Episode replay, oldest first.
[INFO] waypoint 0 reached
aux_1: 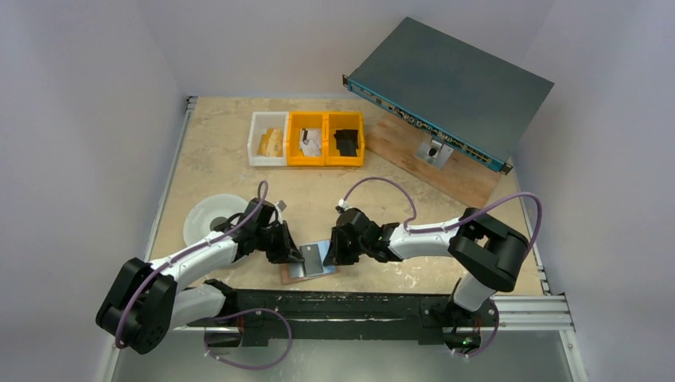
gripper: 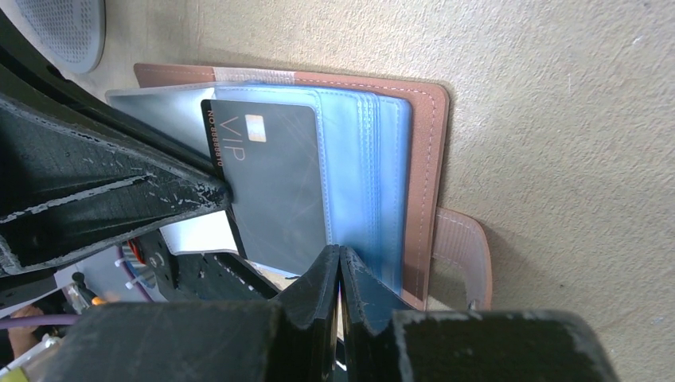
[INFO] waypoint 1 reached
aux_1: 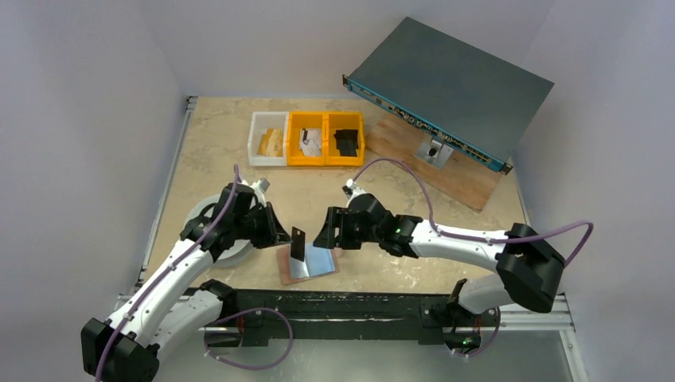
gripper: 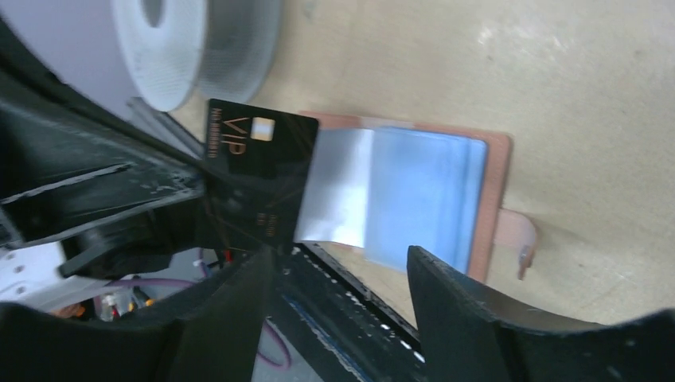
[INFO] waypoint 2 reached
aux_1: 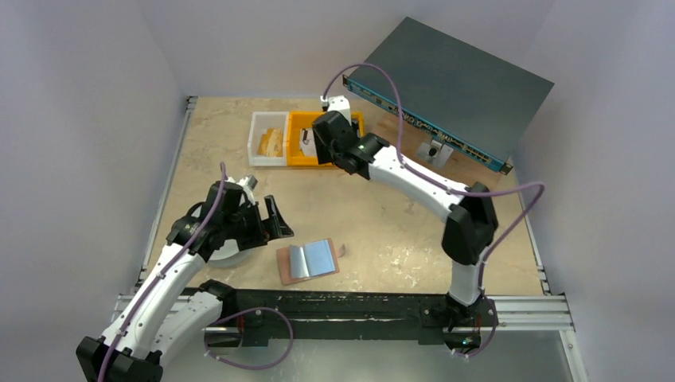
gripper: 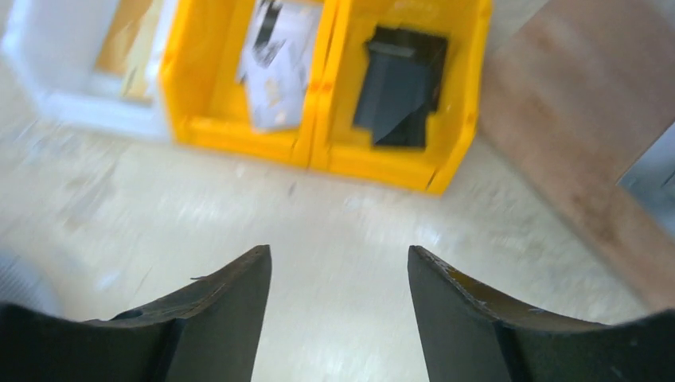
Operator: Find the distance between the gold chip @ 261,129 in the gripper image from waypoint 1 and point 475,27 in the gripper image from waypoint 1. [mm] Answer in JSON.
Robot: {"estimate_mm": 125}
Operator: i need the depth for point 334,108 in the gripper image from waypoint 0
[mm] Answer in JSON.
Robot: {"estimate_mm": 119}
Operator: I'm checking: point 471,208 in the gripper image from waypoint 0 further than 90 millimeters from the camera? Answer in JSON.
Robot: {"estimate": true}
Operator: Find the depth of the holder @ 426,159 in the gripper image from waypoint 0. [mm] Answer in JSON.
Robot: {"estimate_mm": 111}
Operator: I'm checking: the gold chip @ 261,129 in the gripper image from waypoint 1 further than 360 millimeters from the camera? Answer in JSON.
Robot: {"estimate": false}
